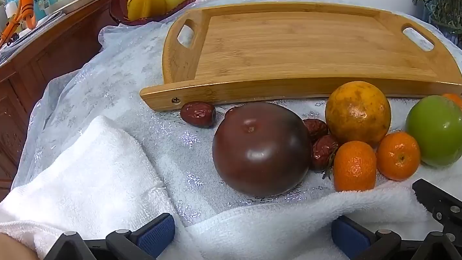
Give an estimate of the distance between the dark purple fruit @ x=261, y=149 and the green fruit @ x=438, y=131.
Approximately 13 centimetres.
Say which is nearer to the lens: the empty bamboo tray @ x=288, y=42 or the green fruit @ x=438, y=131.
The green fruit.
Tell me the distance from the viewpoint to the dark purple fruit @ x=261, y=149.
Approximately 14 centimetres.
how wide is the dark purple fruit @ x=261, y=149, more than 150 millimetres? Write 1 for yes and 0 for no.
0
